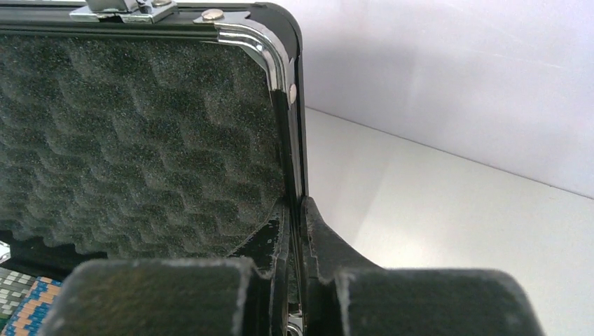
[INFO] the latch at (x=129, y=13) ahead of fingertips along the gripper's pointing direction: 2.4 centimetres
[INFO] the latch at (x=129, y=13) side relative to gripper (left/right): Left
